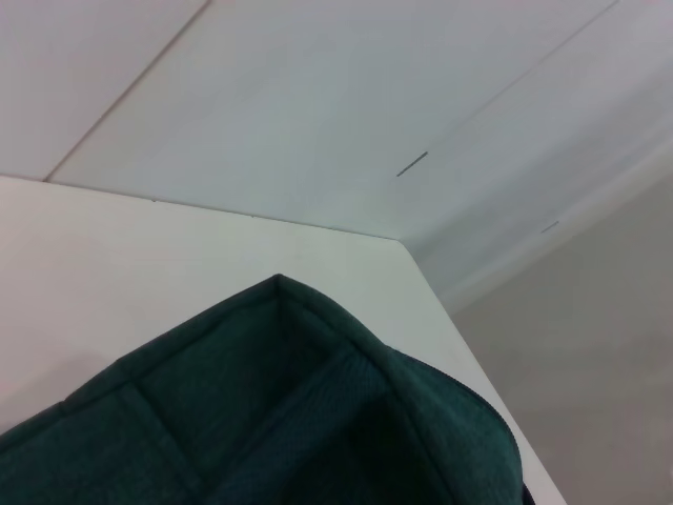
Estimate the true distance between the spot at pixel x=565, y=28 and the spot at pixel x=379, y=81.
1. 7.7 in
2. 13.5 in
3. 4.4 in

1

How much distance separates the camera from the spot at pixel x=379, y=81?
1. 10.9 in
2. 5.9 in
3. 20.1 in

3

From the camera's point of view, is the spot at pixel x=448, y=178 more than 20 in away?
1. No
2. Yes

2

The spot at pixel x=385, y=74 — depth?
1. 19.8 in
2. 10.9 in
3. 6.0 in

1

